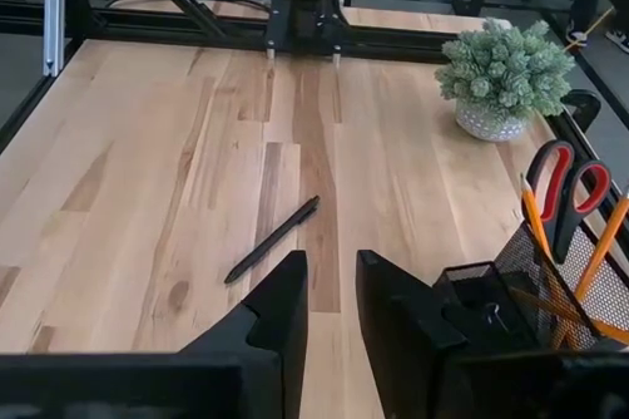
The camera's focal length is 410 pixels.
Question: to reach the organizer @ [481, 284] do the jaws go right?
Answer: yes

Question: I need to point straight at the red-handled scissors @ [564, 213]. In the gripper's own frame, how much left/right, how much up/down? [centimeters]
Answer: 20.2 cm to the right, 7.2 cm down

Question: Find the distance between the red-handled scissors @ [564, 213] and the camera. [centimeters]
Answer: approx. 32.5 cm

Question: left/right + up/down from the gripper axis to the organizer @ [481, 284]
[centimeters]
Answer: 16.2 cm to the right, 15.7 cm down

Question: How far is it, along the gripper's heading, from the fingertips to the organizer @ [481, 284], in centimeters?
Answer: approx. 23.5 cm

